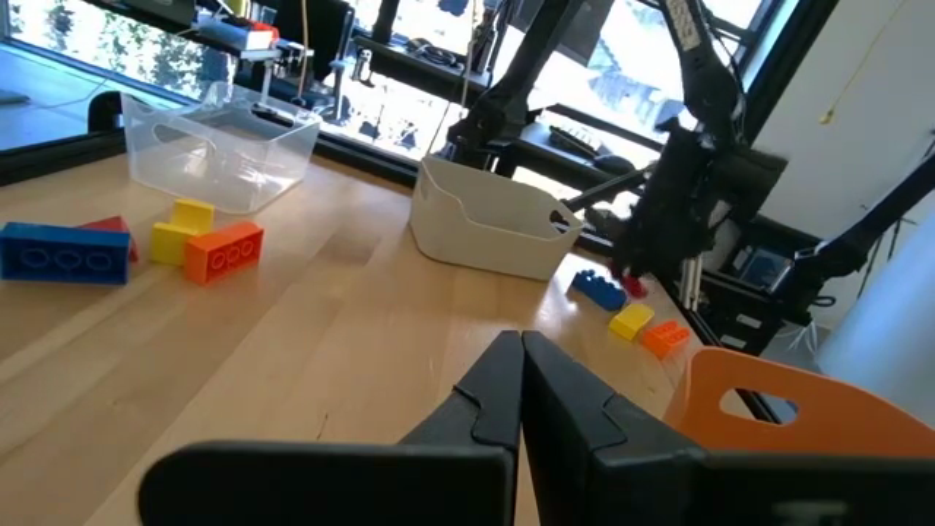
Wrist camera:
How big is the gap between the gripper tips and the blue block at [63, 254], in cm? Round it.
About 36 centimeters

Need the left-right offset of the orange block at [222, 250] wrt the fingertips. Report lengths in cm. Round it.
Left 21 centimeters

How much more must the gripper move forward for its fingers to be level with the orange block at [222, 250], in cm? Round it.
About 27 centimeters

